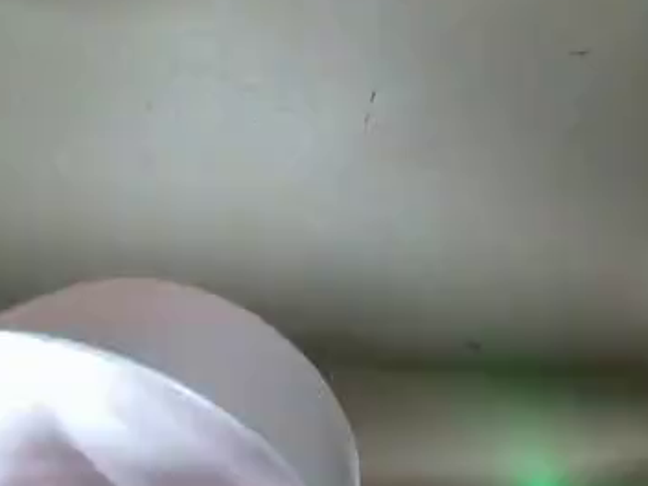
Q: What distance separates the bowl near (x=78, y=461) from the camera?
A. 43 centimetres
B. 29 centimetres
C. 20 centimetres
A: C.
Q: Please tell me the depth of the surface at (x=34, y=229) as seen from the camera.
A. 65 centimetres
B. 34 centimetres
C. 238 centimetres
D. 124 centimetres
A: B.
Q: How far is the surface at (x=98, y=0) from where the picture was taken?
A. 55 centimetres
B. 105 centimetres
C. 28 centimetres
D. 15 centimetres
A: C.
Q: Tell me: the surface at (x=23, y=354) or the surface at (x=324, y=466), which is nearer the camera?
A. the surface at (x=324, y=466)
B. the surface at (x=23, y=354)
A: A.
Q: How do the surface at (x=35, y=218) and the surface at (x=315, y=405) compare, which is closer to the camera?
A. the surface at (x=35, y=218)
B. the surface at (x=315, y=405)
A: B.
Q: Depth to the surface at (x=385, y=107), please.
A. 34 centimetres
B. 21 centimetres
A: A.
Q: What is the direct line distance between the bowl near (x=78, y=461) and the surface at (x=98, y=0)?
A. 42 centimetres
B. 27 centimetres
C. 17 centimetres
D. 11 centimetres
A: C.
